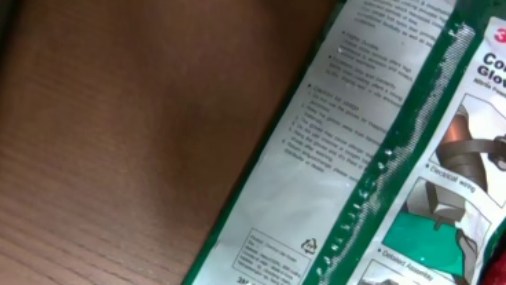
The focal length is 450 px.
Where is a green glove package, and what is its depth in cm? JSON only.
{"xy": [464, 47], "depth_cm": 22.1}
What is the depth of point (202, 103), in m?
0.23
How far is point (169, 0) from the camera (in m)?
0.23
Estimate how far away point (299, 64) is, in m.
0.24
